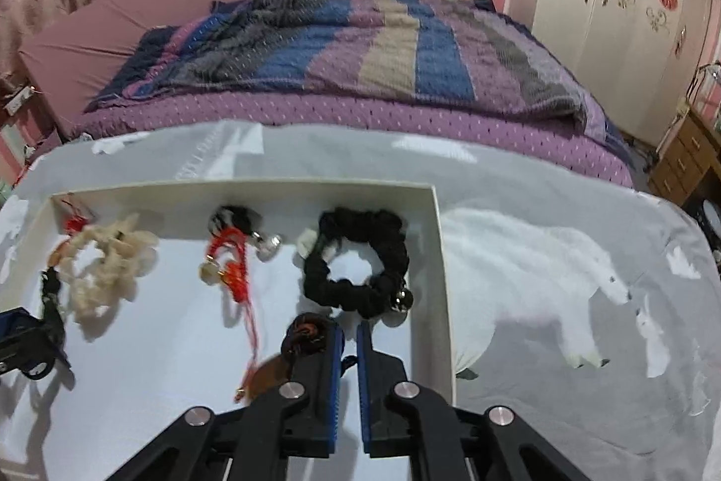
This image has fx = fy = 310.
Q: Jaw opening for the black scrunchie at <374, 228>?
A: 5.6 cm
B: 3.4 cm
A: A
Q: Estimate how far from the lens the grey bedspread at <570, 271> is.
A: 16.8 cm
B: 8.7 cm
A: A
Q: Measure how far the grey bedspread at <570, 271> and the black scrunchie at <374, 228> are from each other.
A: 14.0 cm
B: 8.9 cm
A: A
